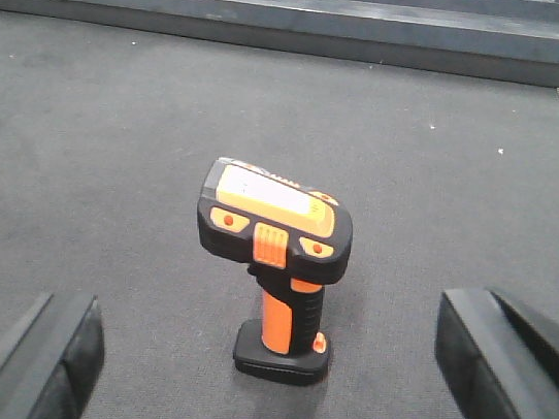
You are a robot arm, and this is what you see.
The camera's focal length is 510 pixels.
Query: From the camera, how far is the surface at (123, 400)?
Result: 0.409 metres
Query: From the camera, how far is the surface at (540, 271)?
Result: 0.530 metres
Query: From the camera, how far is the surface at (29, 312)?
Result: 0.098 metres
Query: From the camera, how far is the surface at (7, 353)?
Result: 0.088 metres
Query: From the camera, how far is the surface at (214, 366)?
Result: 0.434 metres
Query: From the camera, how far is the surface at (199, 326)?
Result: 0.463 metres
